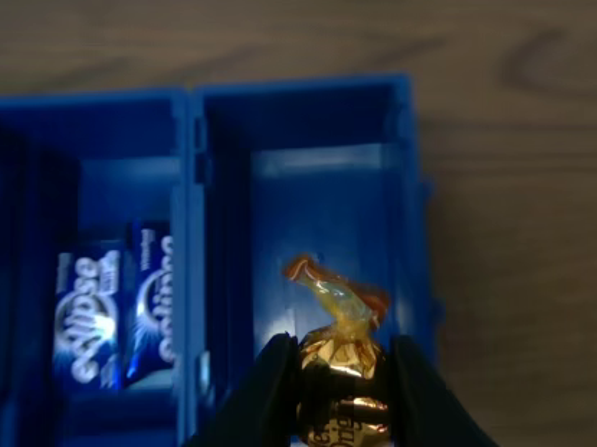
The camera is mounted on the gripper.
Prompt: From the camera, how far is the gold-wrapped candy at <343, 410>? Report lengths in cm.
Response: Its depth is about 8.0 centimeters.

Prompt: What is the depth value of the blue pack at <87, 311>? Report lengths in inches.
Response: Roughly 9.3 inches from the viewpoint.

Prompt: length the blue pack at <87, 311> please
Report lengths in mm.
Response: It's about 73 millimeters long.

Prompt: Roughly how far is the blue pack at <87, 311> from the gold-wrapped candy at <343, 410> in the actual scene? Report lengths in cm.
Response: Just about 20.6 centimeters.

